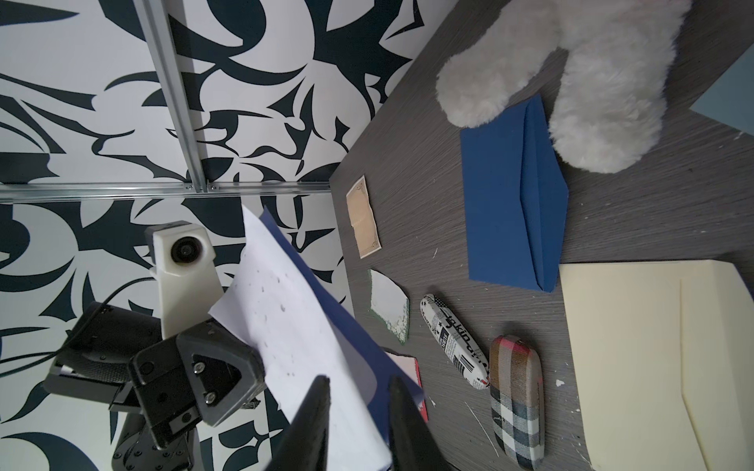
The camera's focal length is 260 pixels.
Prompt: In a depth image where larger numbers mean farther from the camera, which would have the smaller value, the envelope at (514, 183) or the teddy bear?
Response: the teddy bear

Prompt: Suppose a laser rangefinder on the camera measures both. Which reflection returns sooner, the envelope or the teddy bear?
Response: the teddy bear

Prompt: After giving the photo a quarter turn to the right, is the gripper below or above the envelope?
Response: above

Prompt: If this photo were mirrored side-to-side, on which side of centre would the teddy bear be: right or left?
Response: left

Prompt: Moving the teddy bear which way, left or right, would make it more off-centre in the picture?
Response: right

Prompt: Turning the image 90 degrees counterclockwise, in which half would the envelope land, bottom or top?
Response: top

